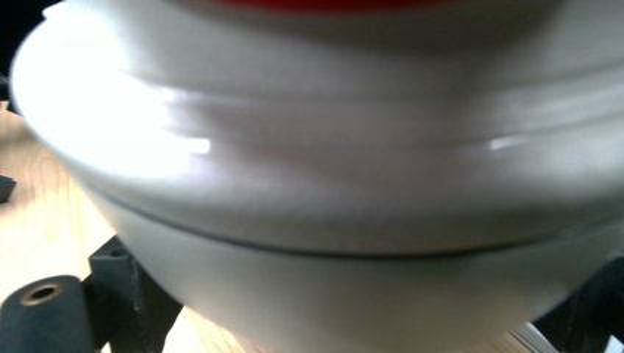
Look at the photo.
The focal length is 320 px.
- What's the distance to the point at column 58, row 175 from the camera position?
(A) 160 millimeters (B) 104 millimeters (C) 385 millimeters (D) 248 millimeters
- (D)
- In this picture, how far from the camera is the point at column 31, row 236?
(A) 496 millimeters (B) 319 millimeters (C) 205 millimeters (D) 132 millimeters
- (C)
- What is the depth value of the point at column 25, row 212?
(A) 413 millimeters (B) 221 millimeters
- (B)
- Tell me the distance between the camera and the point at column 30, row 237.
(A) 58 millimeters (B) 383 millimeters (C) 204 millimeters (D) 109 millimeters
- (C)
